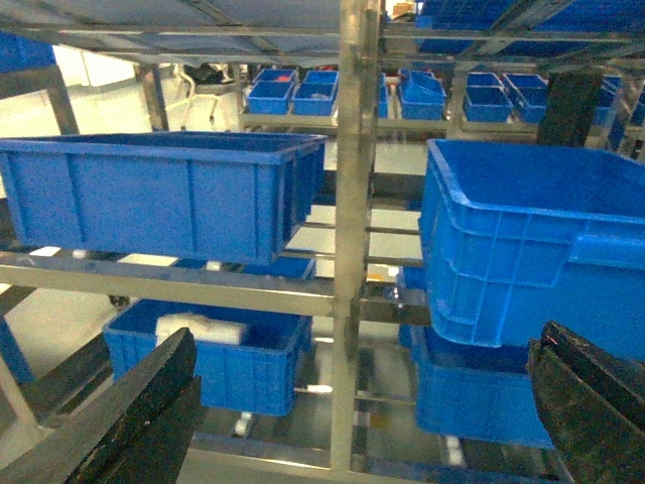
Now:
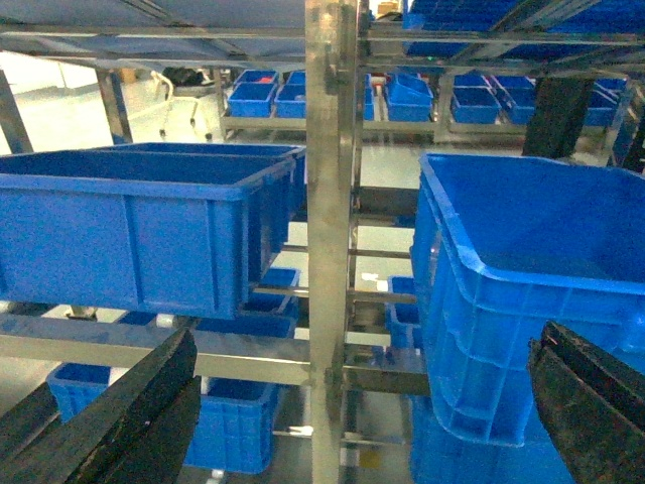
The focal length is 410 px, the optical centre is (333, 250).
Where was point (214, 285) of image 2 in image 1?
[255, 236]
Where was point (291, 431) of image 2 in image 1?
[309, 388]
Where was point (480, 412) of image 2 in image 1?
[466, 319]
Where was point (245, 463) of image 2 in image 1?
[270, 406]
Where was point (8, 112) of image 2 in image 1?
[61, 103]
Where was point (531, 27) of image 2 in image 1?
[520, 26]
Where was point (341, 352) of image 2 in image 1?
[359, 288]
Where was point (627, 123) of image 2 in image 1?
[622, 117]
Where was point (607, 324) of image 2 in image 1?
[558, 243]
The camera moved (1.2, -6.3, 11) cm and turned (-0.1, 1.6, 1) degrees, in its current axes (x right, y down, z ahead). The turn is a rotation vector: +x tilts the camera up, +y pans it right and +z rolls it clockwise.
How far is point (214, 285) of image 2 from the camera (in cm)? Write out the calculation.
Match in image 1: (255, 236)
Lens distortion: small
With the camera's turn undone = (255, 236) rotated by (0.1, -1.6, -1) degrees = (243, 237)
Shift in y = 237 − 285 = -48 px
Pixels from centre = 237 − 250 = -13 px
Depth = (focal length × move down − pixels from centre × move ahead) ÷ shift = (410 × (-6.3) − (-13) × 11) ÷ (-48) = (-2583 − (-143)) ÷ (-48) = -2440 ÷ (-48) = 50.8 cm
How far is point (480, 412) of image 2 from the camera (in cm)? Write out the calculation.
Match in image 1: (466, 319)
Lens distortion: small
With the camera's turn undone = (466, 319) rotated by (0.1, -1.6, -1) degrees = (455, 315)
Shift in y = 315 − 412 = -97 px
Pixels from centre = 315 − 250 = 65 px
Depth = (focal length × move down − pixels from centre × move ahead) ÷ shift = (410 × (-6.3) − 65 × 11) ÷ (-97) = (-2583 − 715) ÷ (-97) = -3298 ÷ (-97) = 34.0 cm
